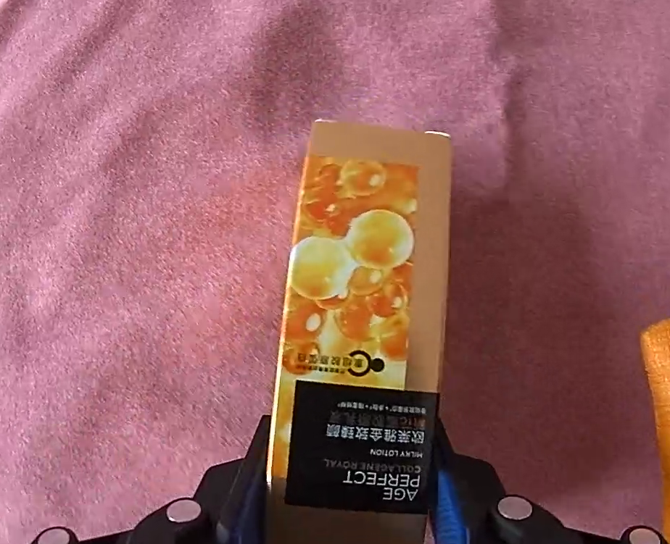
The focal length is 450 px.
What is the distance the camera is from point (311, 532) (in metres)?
0.087

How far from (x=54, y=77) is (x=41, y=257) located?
0.238ft

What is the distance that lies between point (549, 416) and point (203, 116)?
0.157m

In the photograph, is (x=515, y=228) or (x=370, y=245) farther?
(x=515, y=228)

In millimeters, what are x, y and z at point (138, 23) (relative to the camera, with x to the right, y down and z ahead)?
(-76, -98, 142)

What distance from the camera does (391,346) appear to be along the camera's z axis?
0.316ft

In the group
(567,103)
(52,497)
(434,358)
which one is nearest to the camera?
(434,358)

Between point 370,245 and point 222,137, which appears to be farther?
point 222,137

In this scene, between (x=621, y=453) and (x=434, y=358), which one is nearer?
(x=434, y=358)

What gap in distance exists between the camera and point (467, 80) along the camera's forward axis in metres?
0.144

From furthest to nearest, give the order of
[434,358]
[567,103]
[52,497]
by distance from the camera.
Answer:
1. [567,103]
2. [52,497]
3. [434,358]

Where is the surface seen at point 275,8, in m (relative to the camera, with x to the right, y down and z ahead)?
(-0.022, -0.099, 0.144)

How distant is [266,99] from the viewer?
0.464 ft

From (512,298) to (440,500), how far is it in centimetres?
7.7

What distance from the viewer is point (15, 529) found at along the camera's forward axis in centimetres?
12.1

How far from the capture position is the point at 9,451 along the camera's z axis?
125 mm

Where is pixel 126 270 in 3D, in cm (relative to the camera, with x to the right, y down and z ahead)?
(-6.8, -0.2, 13.5)

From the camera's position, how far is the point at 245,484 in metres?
0.082

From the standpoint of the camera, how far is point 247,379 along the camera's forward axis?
0.133 m

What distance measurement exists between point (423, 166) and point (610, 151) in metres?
0.096

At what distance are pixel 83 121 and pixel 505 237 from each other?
15.4 cm

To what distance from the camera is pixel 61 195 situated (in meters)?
0.136

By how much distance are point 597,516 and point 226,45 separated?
22.6cm
